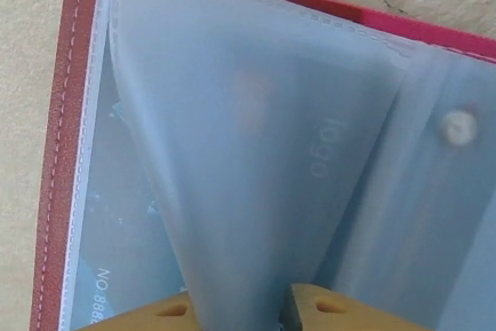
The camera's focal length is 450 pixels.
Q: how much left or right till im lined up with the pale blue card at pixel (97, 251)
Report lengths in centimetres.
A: 3.8 centimeters to the left
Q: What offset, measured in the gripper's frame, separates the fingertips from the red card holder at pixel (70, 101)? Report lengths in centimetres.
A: 4.2 centimeters to the left, 3.5 centimeters up and 2.6 centimeters forward
